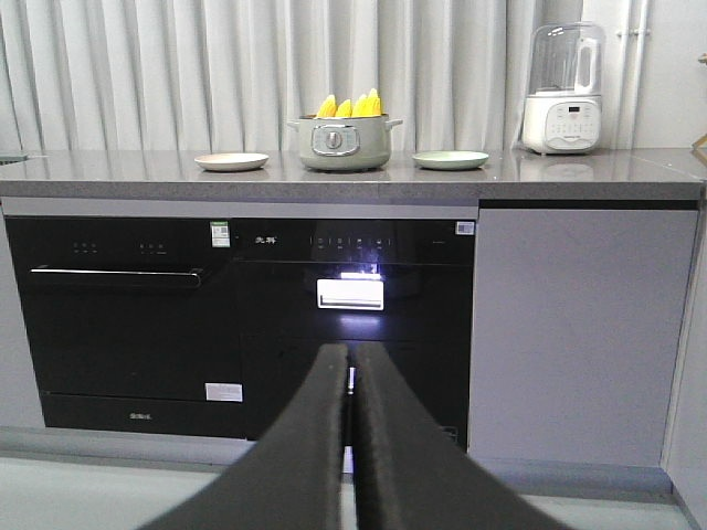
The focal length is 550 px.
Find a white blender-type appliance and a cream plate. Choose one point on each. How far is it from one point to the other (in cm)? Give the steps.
White blender-type appliance: at (560, 95), depth ~ 153.5 cm
Cream plate: at (230, 161), depth ~ 152.8 cm
Difference across the image ~ 93.3 cm
Depth difference = 153.5 - 152.8 = 0.7 cm
Distance = sqrt(difference across the image**2 + depth difference**2) = sqrt(93.3**2 + 0.7**2) = 93.3 cm
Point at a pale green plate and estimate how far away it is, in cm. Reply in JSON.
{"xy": [451, 161], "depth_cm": 142.0}
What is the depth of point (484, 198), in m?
1.23
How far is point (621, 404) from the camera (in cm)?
131.3
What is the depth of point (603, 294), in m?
1.26
